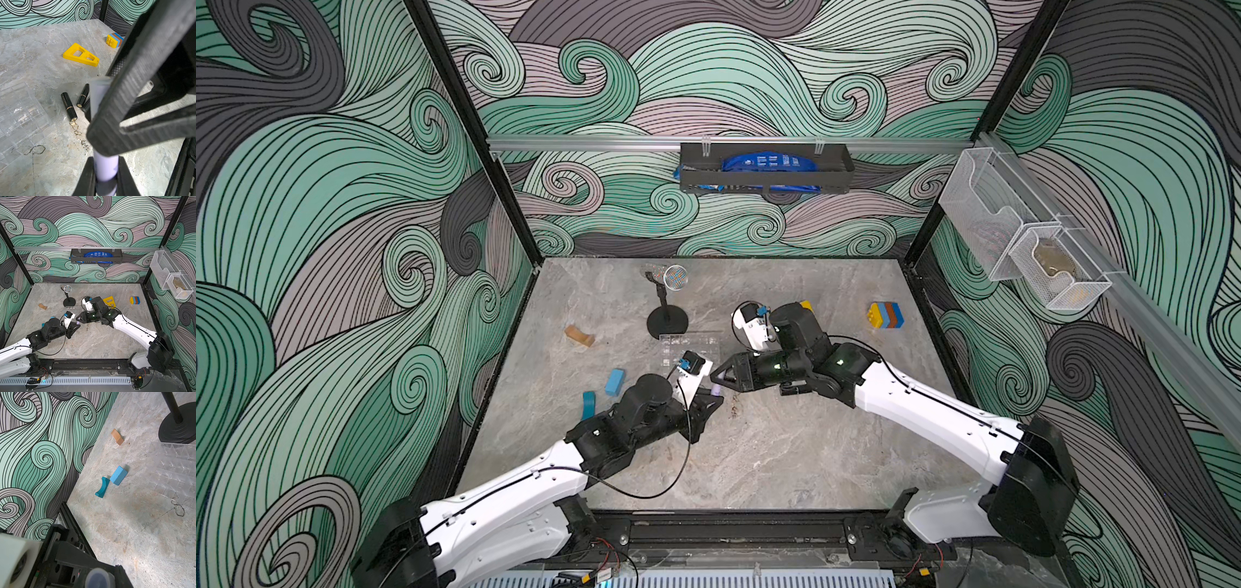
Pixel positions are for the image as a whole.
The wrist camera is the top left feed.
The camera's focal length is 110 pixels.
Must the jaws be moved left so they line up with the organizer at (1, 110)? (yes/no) yes
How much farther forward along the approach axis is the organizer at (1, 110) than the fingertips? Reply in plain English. Along the tool axis, the organizer at (1, 110) sits beyond the tool tip by 15.9 centimetres.
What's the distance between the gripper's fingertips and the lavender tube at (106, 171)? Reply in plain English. The lavender tube at (106, 171) sits 3.4 centimetres from the gripper's fingertips.
